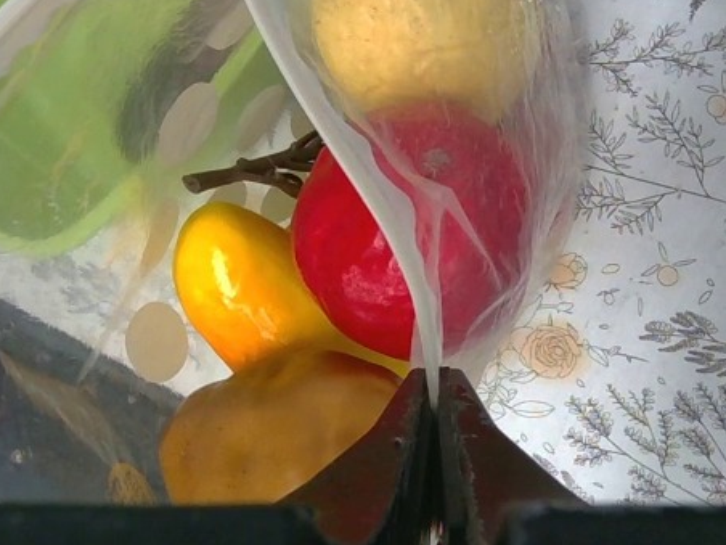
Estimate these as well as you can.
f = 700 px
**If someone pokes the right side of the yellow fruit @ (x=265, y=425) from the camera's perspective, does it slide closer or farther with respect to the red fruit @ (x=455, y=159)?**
farther

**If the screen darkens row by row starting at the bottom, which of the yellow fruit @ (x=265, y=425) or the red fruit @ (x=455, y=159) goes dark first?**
the yellow fruit

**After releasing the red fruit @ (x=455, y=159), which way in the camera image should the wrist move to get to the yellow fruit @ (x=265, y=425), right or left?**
left

